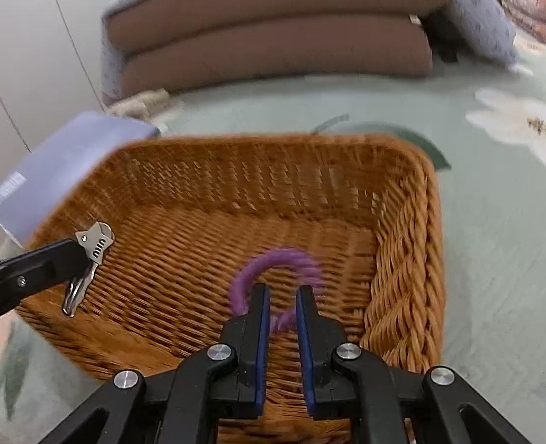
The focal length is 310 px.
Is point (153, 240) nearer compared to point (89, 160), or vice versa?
point (153, 240)

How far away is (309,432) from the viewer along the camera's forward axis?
0.085 m

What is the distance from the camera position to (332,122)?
1.117 feet

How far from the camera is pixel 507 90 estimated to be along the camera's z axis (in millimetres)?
334

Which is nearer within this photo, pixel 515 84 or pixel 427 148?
pixel 427 148

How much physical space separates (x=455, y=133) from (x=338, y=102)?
160 millimetres

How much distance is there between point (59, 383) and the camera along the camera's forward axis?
173 millimetres

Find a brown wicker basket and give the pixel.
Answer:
(407, 243)

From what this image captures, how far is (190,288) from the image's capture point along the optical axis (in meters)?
0.202

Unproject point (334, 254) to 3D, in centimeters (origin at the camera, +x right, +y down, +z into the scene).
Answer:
(4.0, 2.1, 19.6)

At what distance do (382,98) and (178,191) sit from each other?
28.7 cm

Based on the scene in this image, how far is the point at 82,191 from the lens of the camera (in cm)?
24.0

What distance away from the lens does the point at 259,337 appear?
0.282ft

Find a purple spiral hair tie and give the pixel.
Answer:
(276, 259)

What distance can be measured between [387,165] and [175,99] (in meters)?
0.469

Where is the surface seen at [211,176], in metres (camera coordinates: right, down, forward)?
(-0.050, -0.037, 0.244)

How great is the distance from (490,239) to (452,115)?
19.8 cm

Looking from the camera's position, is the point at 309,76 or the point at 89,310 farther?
the point at 309,76

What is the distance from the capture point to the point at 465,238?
0.192 meters
